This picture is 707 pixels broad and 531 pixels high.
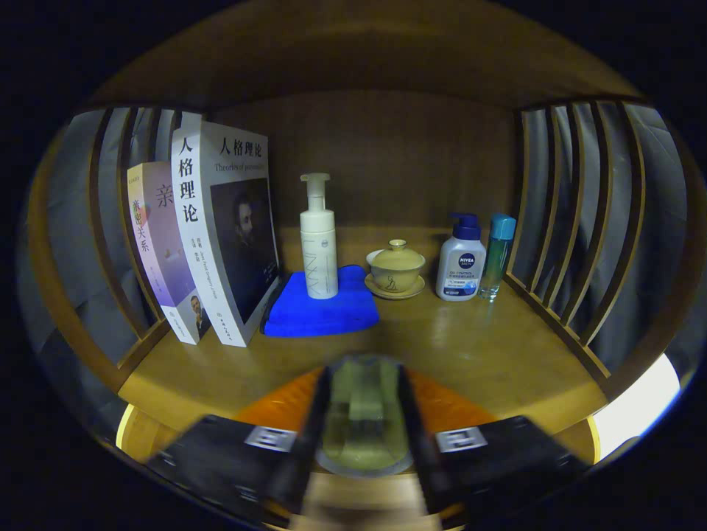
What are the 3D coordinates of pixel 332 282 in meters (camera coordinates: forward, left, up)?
(0.303, 0.027, -0.024)

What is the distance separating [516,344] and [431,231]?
0.230 metres

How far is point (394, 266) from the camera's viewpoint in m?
0.298

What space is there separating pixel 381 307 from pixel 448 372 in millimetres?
135

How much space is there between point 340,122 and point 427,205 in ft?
0.645

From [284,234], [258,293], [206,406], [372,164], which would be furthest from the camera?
[284,234]

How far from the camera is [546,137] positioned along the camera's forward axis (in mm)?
206

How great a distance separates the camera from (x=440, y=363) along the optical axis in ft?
0.689

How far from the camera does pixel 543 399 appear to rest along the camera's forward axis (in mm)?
137

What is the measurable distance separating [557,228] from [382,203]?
25.6cm

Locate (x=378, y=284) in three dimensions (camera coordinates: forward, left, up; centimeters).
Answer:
(32.2, -3.3, -2.9)

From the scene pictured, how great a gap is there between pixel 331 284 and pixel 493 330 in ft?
0.702

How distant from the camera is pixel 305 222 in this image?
27.2 cm

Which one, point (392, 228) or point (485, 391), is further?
point (392, 228)

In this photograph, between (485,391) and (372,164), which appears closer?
(485,391)

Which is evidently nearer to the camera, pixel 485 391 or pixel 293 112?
pixel 485 391

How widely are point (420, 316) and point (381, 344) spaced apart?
0.074 m

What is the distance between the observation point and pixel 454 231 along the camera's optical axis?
284mm

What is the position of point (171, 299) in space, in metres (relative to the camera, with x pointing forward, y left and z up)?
(0.198, 0.193, -0.038)

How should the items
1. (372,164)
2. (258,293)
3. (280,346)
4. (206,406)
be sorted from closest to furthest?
(206,406) < (280,346) < (258,293) < (372,164)

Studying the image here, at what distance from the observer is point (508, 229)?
10.33 inches

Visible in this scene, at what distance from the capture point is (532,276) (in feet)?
0.942

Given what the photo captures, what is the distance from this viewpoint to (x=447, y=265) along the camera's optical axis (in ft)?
0.965
